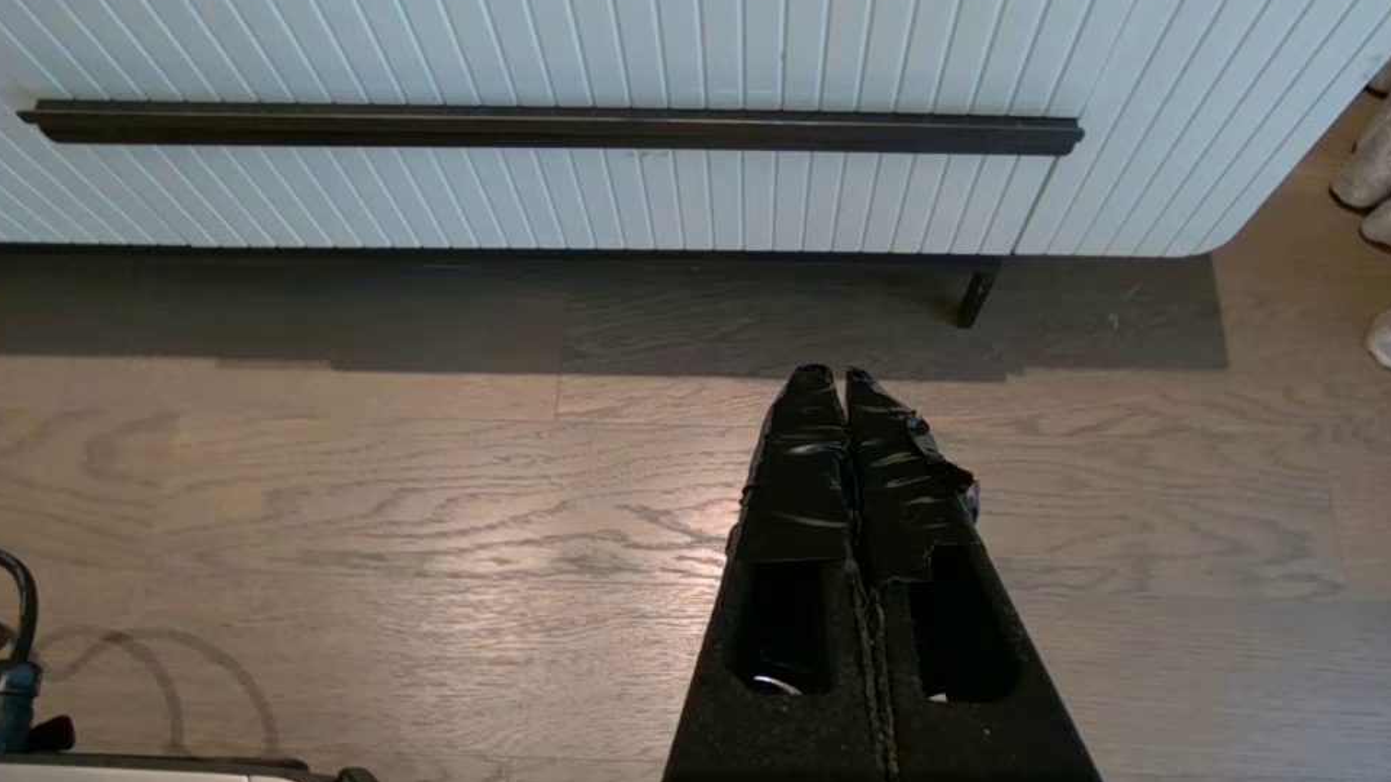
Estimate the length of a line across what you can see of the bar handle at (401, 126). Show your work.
Actual size ≈ 59.8 cm
Opposite edges: (23, 121), (1082, 136)
Apparent size = √((1082 − 23)² + (136 − 121)²) = 1059 px
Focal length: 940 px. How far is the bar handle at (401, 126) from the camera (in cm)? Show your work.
Distance = focal length × actual size ÷ apparent size = 940 × 59.8 ÷ 1059 = 53.1 cm
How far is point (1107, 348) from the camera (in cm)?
77.0
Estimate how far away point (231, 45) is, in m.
0.484
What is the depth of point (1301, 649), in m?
0.686
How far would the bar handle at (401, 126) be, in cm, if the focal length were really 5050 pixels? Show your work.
Distance = focal length × actual size ÷ apparent size = 5050 × 59.8 ÷ 1059 = 285.2 cm
